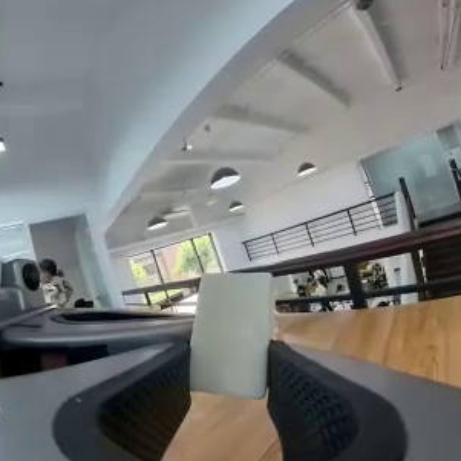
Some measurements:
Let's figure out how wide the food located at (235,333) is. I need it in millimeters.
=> ~36 millimeters
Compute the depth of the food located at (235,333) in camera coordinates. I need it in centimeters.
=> ~10.0 centimeters
